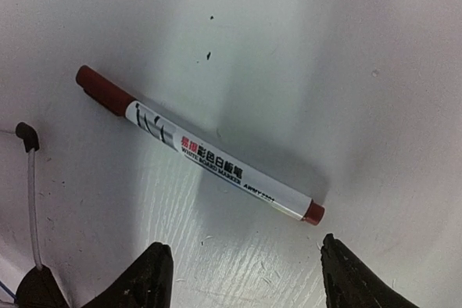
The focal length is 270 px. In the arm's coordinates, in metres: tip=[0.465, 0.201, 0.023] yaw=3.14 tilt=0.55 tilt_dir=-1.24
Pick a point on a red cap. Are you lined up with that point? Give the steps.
Red cap: at (313, 216)
Going straight down, the gripper lands at: (259, 235)
Error right in the image ≈ 0.024 m
Error up in the image ≈ 0.011 m
Image right, in the arm's axes = (cos(yaw), sin(yaw)) = (cos(3.14), sin(3.14)) = (-1.000, 0.002)
Image up, in the arm's axes = (-sin(yaw), cos(yaw)) = (-0.002, -1.000)
Move = error right × image right + error up × image up = 0.024 × (-1.000, 0.002) + 0.011 × (-0.002, -1.000) = (-0.024, -0.011) m
Goal = tip + move = (0.465, 0.201) + (-0.024, -0.011) = (0.441, 0.190) m
Length of the move = √((-0.024)² + (-0.011)²) = 0.026 m
Lined up (within 0.02 m)? 0.026 ≥ 0.02, so no
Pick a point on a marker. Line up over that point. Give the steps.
Marker: at (230, 169)
Going straight down, the gripper lands at: (259, 235)
Error right in the image ≈ -0.011 m
Error up in the image ≈ 0.032 m
Image right, in the arm's axes = (cos(yaw), sin(yaw)) = (cos(3.14), sin(3.14)) = (-1.000, 0.002)
Image up, in the arm's axes = (-sin(yaw), cos(yaw)) = (-0.002, -1.000)
Move = error right × image right + error up × image up = -0.011 × (-1.000, 0.002) + 0.032 × (-0.002, -1.000) = (0.011, -0.032) m
Goal = tip + move = (0.465, 0.201) + (0.011, -0.032) = (0.476, 0.169) m
Length of the move = √(0.011² + (-0.032)²) = 0.034 m
Lined up to begin with (within 0.02 m)? 0.034 ≥ 0.02, so no
